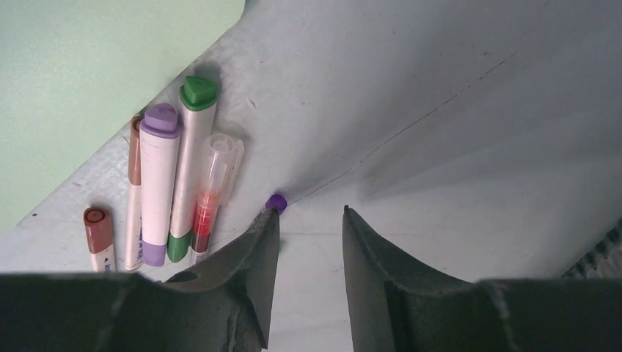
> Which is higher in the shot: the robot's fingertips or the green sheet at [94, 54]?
the green sheet at [94, 54]
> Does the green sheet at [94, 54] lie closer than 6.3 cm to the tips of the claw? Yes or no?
no
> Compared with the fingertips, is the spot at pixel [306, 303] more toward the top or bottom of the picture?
bottom
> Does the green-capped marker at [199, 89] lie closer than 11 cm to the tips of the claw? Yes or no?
yes
